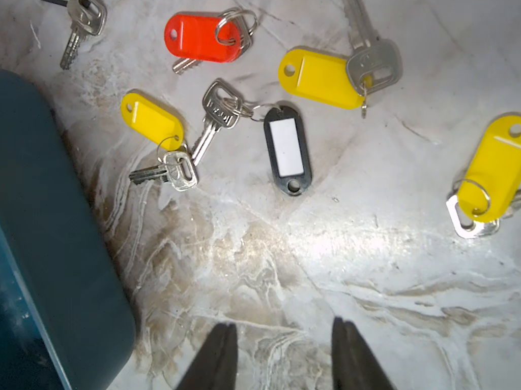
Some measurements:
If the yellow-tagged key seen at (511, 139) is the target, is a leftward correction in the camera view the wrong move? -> yes
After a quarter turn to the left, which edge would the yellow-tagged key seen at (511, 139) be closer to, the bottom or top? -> top
